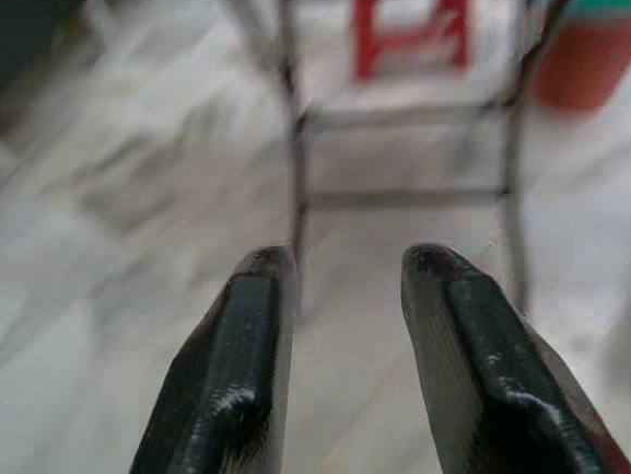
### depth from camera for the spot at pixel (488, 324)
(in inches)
Roughly 2.6 inches.

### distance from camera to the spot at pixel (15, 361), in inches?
Approximately 36.9 inches.

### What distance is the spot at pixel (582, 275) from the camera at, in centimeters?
I'd say 84.0 centimeters.

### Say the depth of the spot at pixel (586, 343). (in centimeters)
About 78.5 centimeters.

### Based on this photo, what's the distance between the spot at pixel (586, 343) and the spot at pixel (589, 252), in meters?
Best guess: 0.182 meters.

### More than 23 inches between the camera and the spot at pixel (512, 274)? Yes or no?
Yes.

